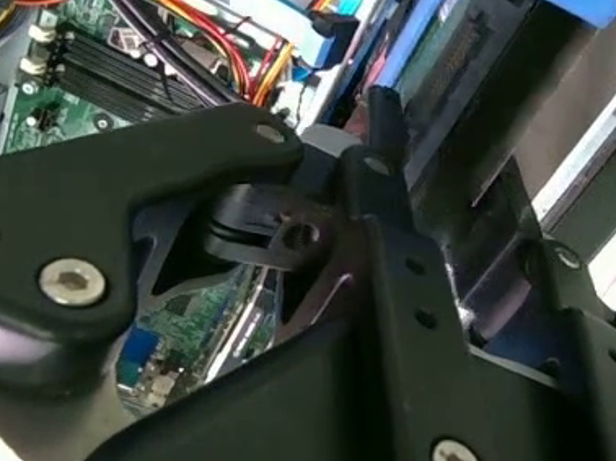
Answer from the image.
**Could you check if the disk at column 473, row 38 is closer to the camera than 5cm? (Y/N)**
N

**Camera-to-point column 206, row 266 range? (in cm) Roughly is fine.**
11

**What distance separates point column 532, row 367 from the camera? (in cm) Roughly is fine.**
10

**Tell me the distance from the viewpoint to point column 589, row 346. (in cm) Roughly is fine.**
9

**I'd like the distance from the camera to point column 106, row 326. (in cm) Roughly is fine.**
7

**Range to point column 497, row 282? (in cm) Roughly is fine.**
13

